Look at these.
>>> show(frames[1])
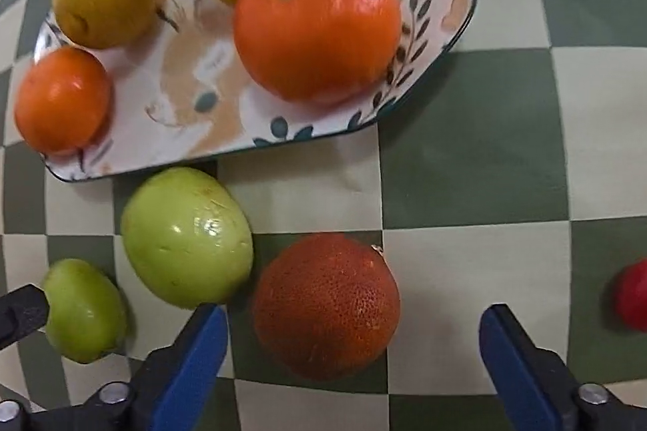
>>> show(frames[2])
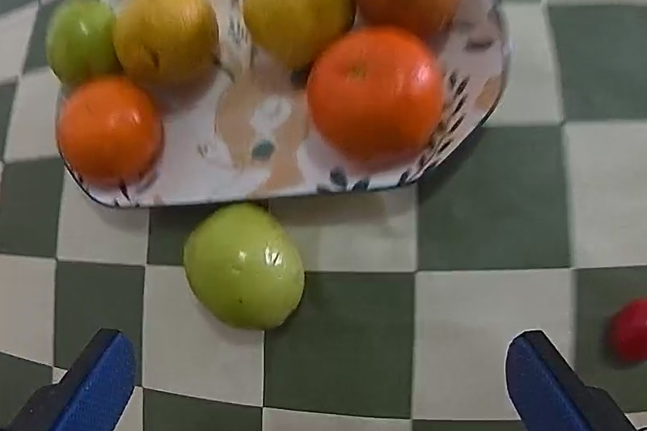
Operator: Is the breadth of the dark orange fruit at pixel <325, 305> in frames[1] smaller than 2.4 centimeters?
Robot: no
